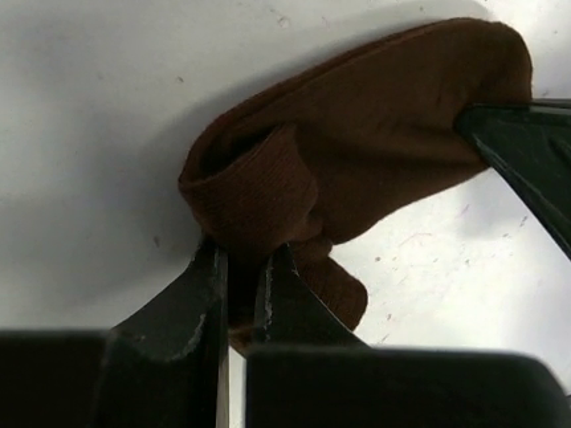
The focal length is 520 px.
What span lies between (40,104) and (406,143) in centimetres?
12.4

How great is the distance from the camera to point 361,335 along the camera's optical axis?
0.254 meters

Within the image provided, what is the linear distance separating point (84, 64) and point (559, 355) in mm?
454

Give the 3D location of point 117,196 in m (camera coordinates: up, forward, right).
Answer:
(0.005, 0.148, -0.049)

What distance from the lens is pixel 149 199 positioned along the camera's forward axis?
0.155 metres

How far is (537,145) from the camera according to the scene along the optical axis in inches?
7.75

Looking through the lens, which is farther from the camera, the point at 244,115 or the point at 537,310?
the point at 537,310

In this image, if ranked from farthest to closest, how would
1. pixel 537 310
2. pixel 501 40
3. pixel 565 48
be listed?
pixel 537 310
pixel 565 48
pixel 501 40

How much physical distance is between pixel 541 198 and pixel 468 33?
2.81 inches

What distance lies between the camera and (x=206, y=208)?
0.129 metres

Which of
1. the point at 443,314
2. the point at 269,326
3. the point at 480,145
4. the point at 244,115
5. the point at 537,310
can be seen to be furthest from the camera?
the point at 537,310

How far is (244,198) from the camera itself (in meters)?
0.132

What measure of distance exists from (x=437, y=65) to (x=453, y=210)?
0.091 metres

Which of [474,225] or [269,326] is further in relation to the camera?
[474,225]

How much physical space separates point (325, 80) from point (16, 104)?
0.087 meters

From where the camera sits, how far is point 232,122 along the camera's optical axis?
149 millimetres

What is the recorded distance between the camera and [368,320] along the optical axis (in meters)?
0.253

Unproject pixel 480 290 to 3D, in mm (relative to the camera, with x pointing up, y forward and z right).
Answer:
(-45, 307, 113)

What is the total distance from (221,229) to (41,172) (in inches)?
1.96

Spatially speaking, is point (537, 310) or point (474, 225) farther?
point (537, 310)

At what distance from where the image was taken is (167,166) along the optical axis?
0.502 feet

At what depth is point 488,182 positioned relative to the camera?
10.17 inches

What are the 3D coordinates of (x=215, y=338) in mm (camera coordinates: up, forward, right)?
(-18, 76, -10)
